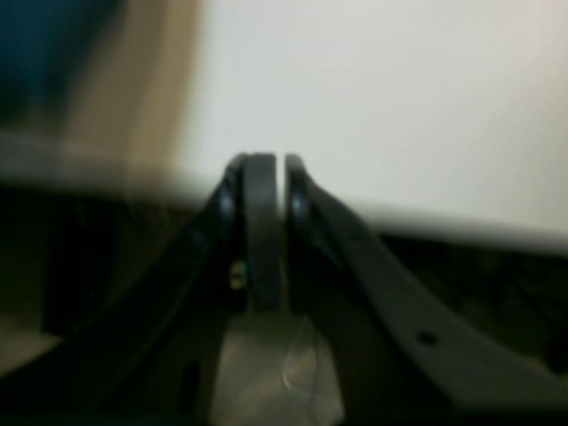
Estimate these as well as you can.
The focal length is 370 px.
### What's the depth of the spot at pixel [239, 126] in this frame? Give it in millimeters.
approx. 140mm

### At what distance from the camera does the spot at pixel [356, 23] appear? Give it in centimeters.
approx. 14.1cm

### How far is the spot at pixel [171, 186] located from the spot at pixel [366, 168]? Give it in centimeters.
approx. 7.8cm

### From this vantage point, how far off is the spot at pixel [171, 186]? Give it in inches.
approx. 5.5in

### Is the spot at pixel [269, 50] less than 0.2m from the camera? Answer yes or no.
yes

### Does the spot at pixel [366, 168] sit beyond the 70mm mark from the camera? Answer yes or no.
yes

